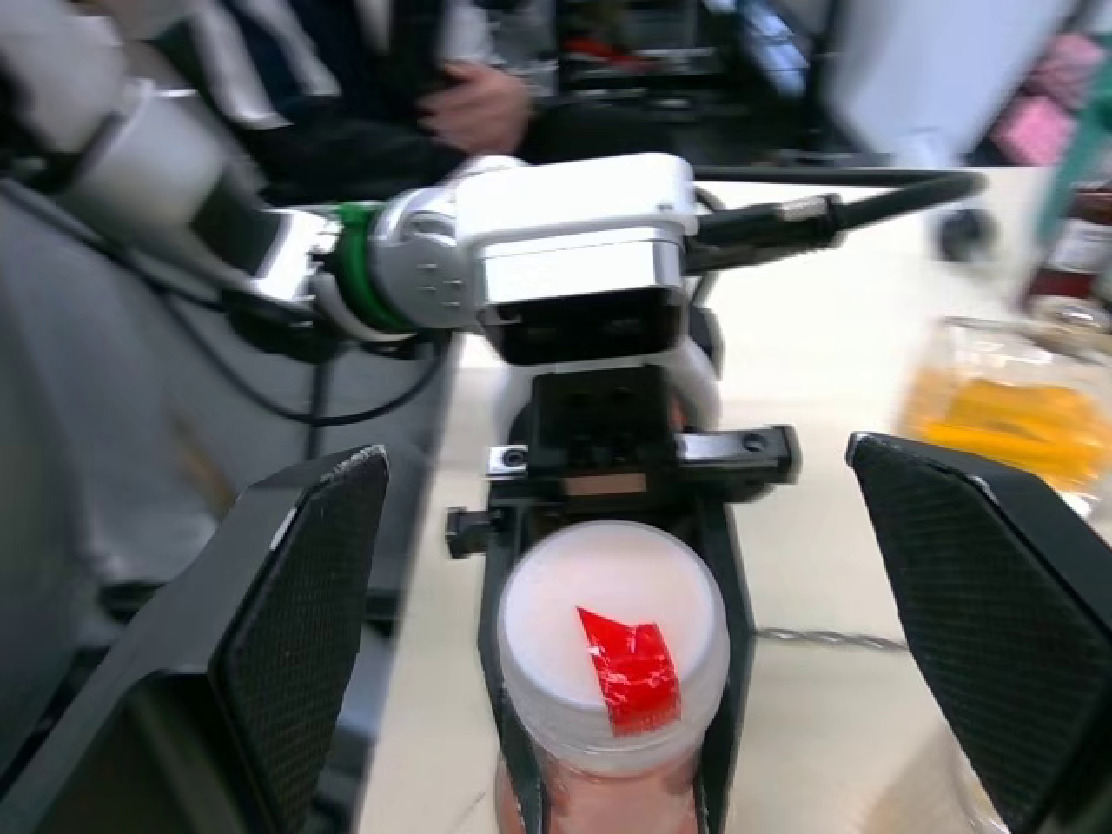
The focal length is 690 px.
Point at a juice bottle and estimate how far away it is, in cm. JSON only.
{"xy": [612, 617], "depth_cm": 11.0}
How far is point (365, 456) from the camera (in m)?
0.10
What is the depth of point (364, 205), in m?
0.30
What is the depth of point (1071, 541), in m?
0.07
